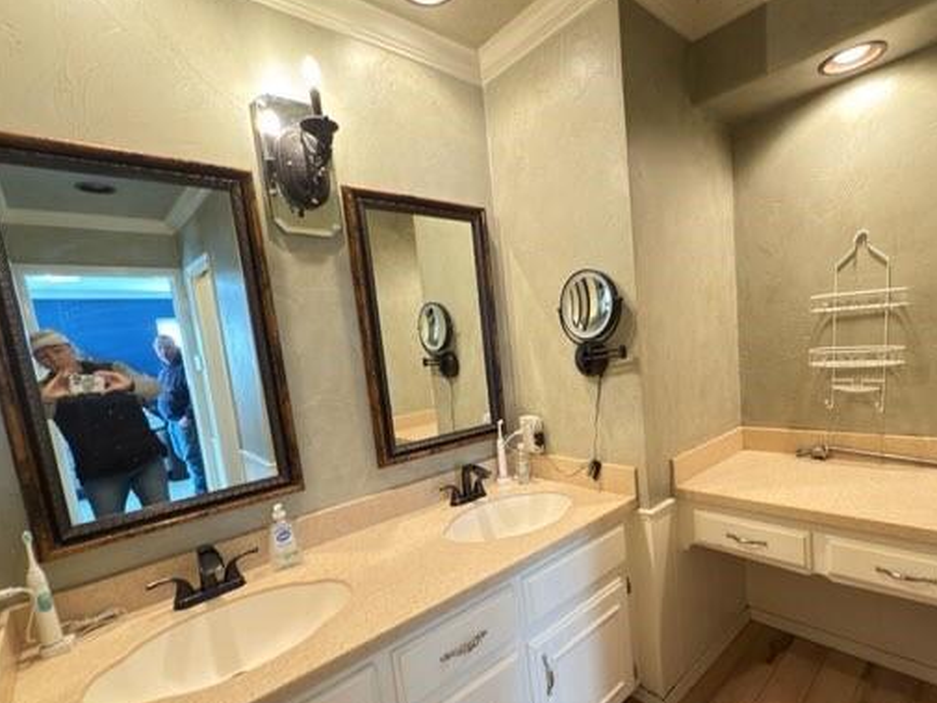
real length of the hanging wire shower caddy in feet?
Answer:
1.9
how far away is the hanging wire shower caddy from the camera in this shot
In feet, please.
Answer:
6.5
